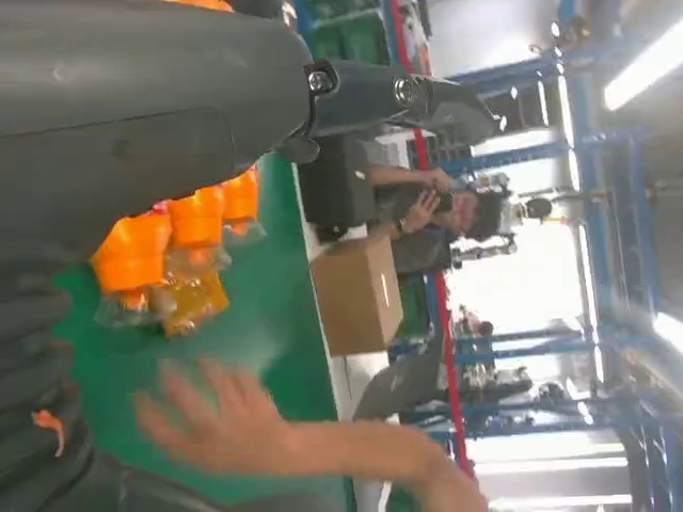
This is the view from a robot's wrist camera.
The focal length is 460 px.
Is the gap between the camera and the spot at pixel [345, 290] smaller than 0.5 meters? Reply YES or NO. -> NO
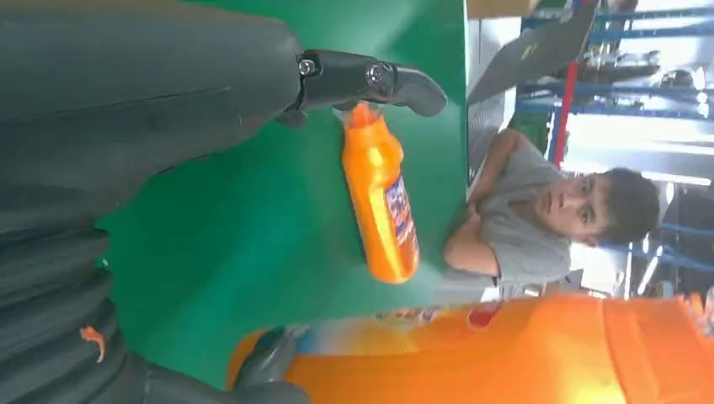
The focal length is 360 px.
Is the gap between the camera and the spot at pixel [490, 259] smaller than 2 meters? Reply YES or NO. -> YES
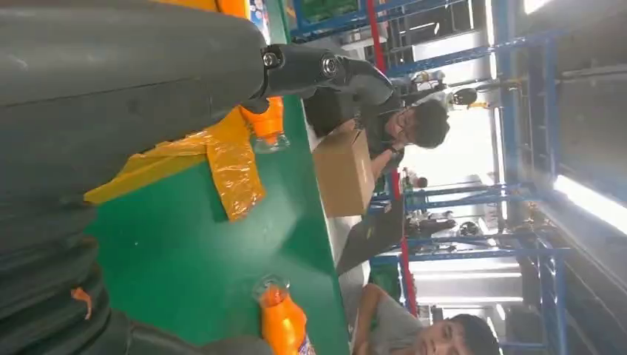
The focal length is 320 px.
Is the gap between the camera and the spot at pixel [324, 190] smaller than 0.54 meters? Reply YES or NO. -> NO
